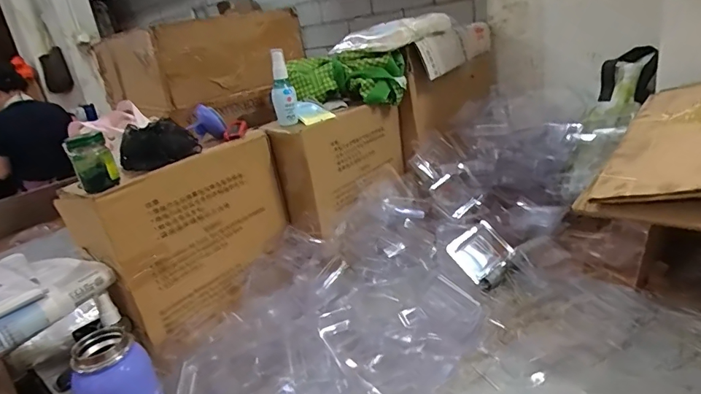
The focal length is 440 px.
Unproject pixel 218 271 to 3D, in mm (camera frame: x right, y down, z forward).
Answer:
(-204, 116, 682)

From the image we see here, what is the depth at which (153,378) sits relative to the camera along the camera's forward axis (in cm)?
48.8

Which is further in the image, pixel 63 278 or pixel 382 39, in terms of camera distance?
pixel 382 39

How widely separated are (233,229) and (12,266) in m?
0.304

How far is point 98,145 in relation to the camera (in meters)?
0.530

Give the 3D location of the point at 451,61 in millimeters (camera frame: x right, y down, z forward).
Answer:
(211, -284, 925)

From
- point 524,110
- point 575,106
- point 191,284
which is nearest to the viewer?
point 191,284

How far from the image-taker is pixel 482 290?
677 mm

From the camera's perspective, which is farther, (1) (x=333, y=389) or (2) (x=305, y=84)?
(2) (x=305, y=84)

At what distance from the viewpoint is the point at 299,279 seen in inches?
27.41

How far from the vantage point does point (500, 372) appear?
0.529 metres

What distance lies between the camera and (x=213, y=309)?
2.201 feet

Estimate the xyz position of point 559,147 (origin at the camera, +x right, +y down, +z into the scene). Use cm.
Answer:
(41.0, -9.8, 86.3)

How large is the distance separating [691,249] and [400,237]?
0.426m

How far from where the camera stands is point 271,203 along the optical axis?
2.411ft

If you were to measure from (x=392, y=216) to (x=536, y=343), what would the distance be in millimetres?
306

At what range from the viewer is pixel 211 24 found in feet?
2.951

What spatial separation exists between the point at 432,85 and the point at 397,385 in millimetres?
600

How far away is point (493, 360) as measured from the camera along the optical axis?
54.8cm

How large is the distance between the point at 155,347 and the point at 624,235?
76.9 cm

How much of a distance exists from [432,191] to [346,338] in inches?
12.35

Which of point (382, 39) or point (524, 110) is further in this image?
point (524, 110)

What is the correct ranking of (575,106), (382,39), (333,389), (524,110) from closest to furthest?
(333,389)
(382,39)
(575,106)
(524,110)
